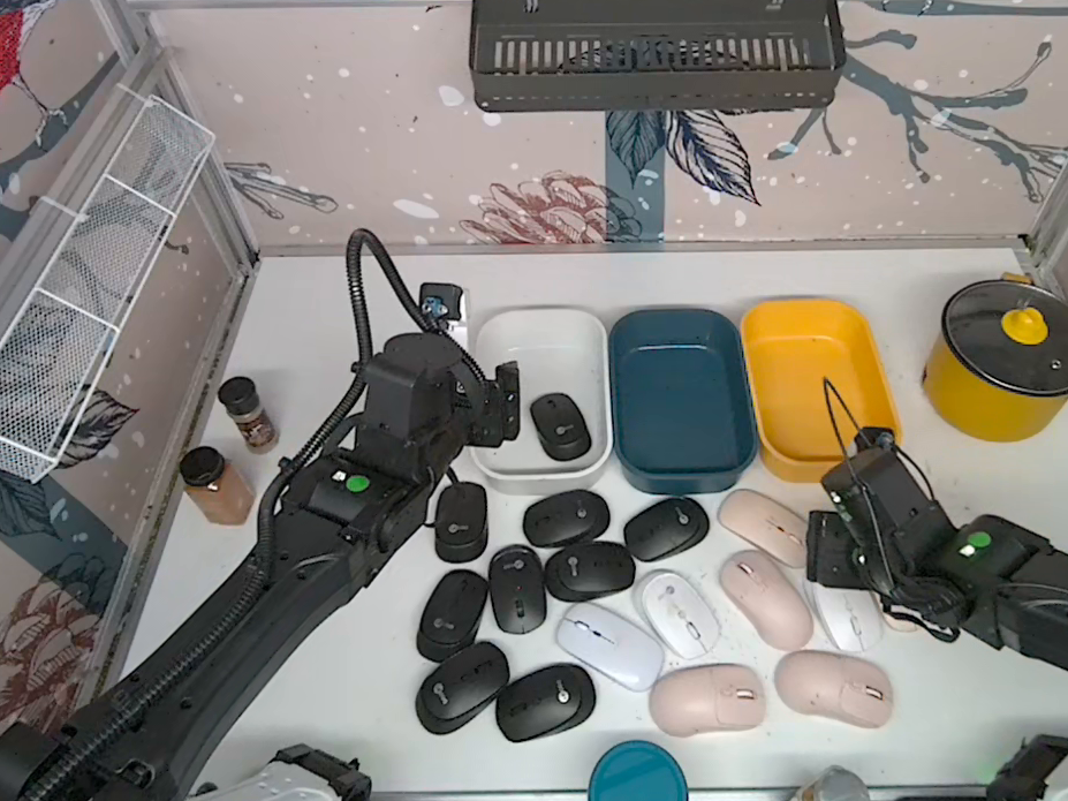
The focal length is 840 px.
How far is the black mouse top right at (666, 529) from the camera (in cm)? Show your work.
True size ≈ 10.1 cm
Endpoints: (622, 543), (709, 515)
Size in the image = √((709 − 622)² + (543 − 515)²) = 91 px
Depth = focal length × true size / size in the image = 840 × 10.1 / 91 = 93.2 cm
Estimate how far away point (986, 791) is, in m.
0.684
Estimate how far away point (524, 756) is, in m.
0.795
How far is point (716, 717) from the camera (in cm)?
79.4
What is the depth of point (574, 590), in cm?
88.7
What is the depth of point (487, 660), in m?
0.832
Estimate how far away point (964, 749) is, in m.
0.803
